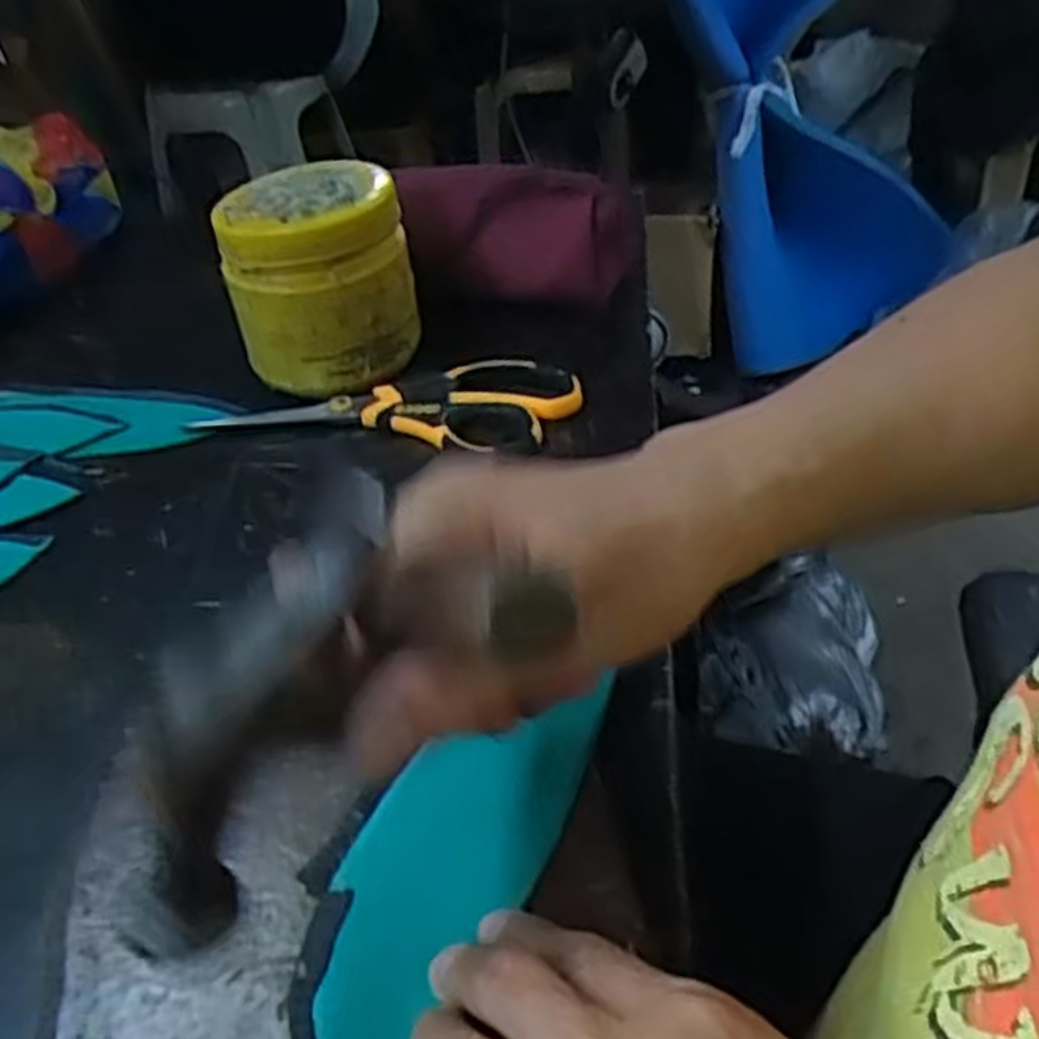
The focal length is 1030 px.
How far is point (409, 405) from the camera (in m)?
0.544
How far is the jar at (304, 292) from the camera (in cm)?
56.3
